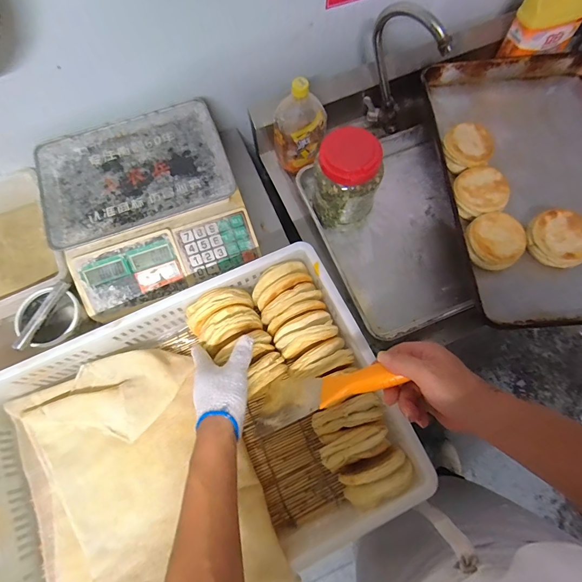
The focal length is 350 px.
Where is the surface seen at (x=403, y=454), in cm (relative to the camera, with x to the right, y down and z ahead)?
(16.7, 24.1, 51.3)

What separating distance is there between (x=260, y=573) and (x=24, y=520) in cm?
39.9

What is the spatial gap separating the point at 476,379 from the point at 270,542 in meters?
0.343

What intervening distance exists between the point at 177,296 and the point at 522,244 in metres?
0.632

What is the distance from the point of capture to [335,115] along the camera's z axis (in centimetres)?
86.1

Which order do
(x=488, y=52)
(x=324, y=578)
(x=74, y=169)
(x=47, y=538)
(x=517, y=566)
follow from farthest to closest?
1. (x=324, y=578)
2. (x=488, y=52)
3. (x=74, y=169)
4. (x=47, y=538)
5. (x=517, y=566)

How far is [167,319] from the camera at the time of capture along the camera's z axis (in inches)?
23.44

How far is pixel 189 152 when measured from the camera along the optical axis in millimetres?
666

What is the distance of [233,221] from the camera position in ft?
2.131

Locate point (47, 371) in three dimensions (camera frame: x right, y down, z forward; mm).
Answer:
(-405, 134, 577)

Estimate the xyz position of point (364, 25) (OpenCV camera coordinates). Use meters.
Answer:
(0.152, -0.547, 0.714)

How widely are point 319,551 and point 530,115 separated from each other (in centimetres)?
94.7

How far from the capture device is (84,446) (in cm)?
57.4

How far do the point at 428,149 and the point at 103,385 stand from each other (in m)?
0.850

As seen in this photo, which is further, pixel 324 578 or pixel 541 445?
pixel 324 578

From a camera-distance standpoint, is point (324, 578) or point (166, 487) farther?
point (324, 578)

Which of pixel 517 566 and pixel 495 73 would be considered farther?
pixel 495 73

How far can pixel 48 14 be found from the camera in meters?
0.557

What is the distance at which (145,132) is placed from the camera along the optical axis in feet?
2.247

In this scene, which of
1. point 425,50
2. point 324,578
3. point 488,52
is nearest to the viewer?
point 425,50

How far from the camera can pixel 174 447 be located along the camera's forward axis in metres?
0.578

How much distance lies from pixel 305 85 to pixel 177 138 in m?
0.265

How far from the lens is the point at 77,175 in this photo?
0.662 metres
